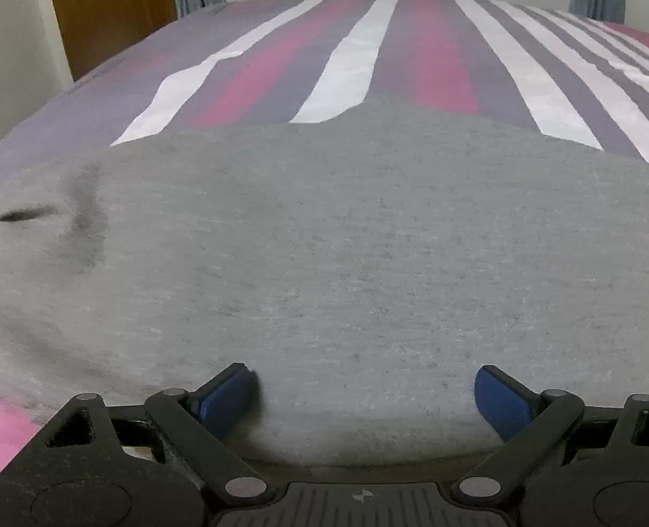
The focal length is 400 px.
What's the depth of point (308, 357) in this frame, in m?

I'd estimate 0.148 meters.

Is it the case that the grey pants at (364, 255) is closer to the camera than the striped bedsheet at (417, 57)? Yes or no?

yes

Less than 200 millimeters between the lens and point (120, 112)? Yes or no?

no

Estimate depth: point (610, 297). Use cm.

That's 15.0 centimeters.

